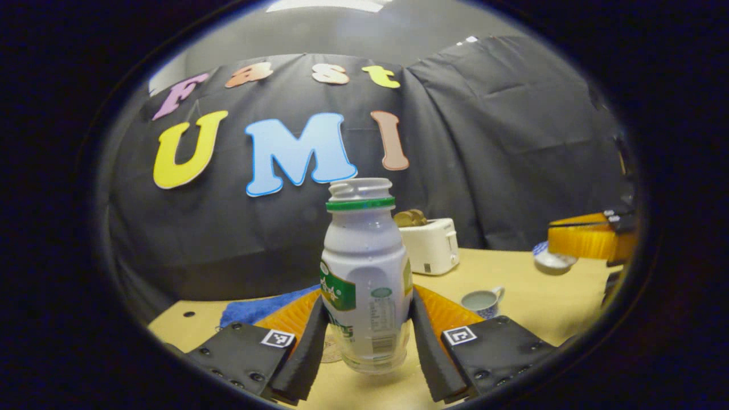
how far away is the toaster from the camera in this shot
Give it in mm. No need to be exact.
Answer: 503 millimetres or so.
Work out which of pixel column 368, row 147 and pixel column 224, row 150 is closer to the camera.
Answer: That's pixel column 224, row 150.
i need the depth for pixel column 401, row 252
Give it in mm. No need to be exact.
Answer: The camera is 100 millimetres from pixel column 401, row 252.
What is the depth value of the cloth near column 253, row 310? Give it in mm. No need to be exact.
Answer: I'd estimate 327 millimetres.
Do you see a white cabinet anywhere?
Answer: no
